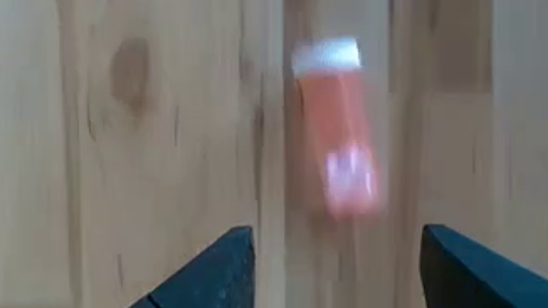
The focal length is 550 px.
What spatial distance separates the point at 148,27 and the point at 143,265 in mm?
101

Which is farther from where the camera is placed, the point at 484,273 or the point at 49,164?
the point at 49,164

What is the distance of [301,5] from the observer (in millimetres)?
228

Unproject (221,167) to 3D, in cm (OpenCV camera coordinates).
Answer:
(-2.2, 0.6, 23.2)

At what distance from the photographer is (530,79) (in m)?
0.223

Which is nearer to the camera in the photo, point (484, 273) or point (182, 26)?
point (484, 273)

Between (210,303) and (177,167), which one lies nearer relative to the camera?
(210,303)

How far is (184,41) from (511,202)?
0.154m

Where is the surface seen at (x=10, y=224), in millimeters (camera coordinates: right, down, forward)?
(-113, 30, 239)

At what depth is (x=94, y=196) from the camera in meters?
0.236

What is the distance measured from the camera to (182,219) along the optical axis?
9.23 inches

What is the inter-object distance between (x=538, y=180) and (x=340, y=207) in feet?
0.277

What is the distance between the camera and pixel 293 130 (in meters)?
0.230

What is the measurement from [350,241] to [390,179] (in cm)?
3.1

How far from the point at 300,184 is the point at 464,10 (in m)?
0.100

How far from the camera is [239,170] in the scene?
0.232 metres

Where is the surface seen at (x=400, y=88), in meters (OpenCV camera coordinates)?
(0.053, -0.027, 0.227)

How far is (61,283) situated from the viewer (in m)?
0.239

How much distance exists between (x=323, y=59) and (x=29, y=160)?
0.133 meters

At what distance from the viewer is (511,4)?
0.729 feet

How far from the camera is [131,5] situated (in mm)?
232
